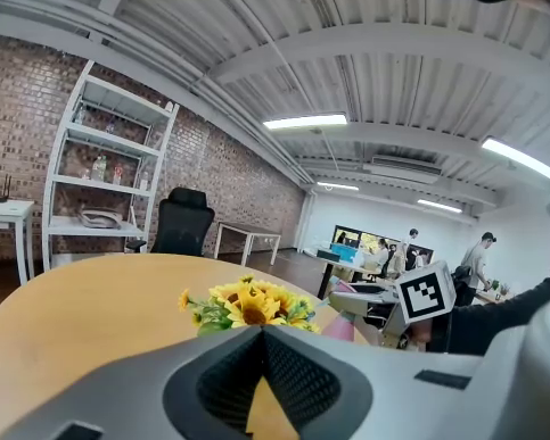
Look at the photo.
What's the camera's distance to pixel (296,378)?
approximately 4.8 centimeters
Please report the distance between the lens and pixel (387,320).
approximately 17.6 centimeters
How much distance separates the camera from pixel (391,302)?
approximately 17.8 centimeters
distance from camera to pixel (275,378)?
approximately 5.9 centimeters
